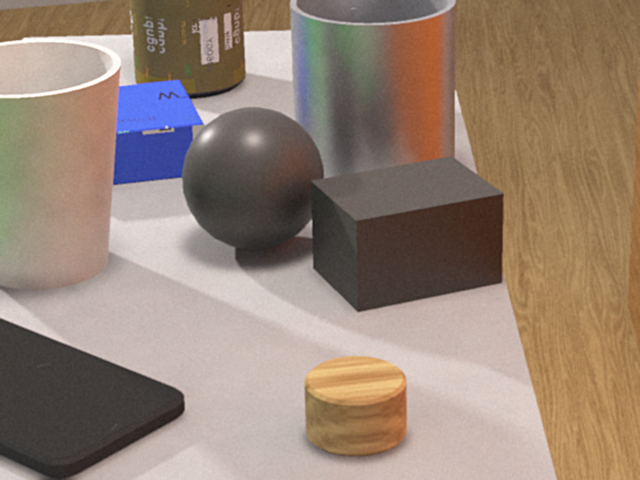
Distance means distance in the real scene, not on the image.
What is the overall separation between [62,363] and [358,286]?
13.5 cm

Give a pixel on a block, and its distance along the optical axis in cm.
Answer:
(407, 232), 78.8 cm

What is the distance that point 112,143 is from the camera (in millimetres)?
818

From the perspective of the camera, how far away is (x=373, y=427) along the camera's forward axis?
674 mm

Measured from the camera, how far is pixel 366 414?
67.1 cm

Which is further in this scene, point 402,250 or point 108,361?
point 402,250

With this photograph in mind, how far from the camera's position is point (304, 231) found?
877 mm

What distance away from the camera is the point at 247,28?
13.450 feet

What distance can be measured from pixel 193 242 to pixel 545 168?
8.009 ft

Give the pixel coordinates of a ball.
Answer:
(251, 177)

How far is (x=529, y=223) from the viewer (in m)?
3.032

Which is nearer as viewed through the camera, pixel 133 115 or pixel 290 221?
pixel 290 221

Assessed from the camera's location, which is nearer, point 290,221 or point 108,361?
point 108,361

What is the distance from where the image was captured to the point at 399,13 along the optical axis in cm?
94.0

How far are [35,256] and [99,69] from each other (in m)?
0.092

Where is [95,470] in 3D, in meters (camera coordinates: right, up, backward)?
(-0.083, -0.086, -0.675)

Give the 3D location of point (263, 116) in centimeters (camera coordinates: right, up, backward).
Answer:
(-2.6, 5.7, -83.4)

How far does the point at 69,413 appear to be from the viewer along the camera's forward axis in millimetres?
698

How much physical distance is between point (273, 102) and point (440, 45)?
190mm
